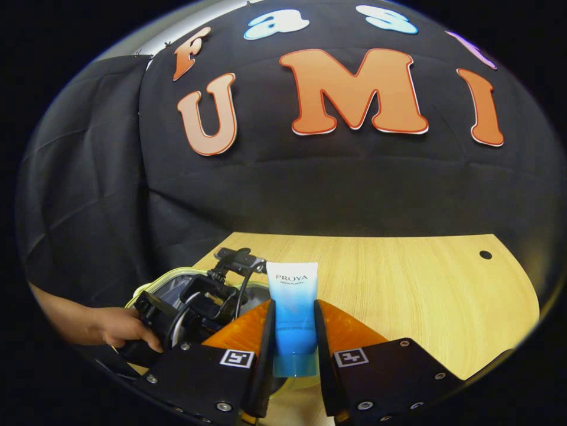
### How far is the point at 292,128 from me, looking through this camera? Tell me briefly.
The camera depth at the point at 292,128 is 46 cm.

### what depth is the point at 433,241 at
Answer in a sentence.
Along the camera's viewing axis, the point at 433,241 is 48 cm out.

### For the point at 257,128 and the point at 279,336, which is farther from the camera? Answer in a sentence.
Measured from the camera, the farther of the point at 257,128 and the point at 279,336 is the point at 257,128.

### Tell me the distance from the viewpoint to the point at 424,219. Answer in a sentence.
The estimated depth of the point at 424,219 from the camera is 47 cm.

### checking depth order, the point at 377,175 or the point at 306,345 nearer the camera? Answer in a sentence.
Of the point at 377,175 and the point at 306,345, the lower depth value goes to the point at 306,345.

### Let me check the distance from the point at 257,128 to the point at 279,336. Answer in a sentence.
The segment joining the point at 257,128 and the point at 279,336 has a length of 54 cm.

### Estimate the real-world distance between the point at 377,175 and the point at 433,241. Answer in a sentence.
The distance from the point at 377,175 to the point at 433,241 is 33 cm.

